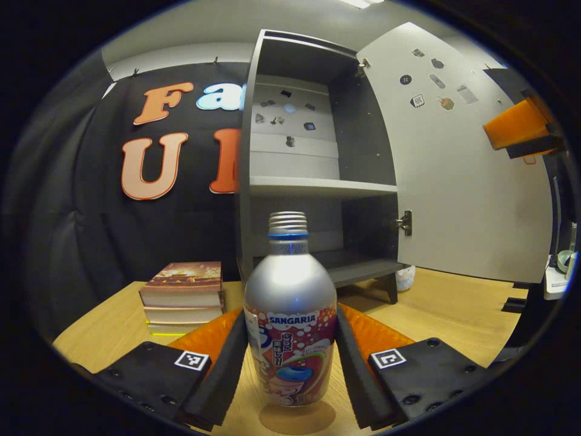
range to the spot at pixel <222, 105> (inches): 27.8
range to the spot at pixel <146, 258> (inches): 23.4
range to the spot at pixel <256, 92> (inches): 22.7
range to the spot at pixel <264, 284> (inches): 4.1
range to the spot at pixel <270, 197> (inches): 20.7
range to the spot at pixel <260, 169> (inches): 22.3
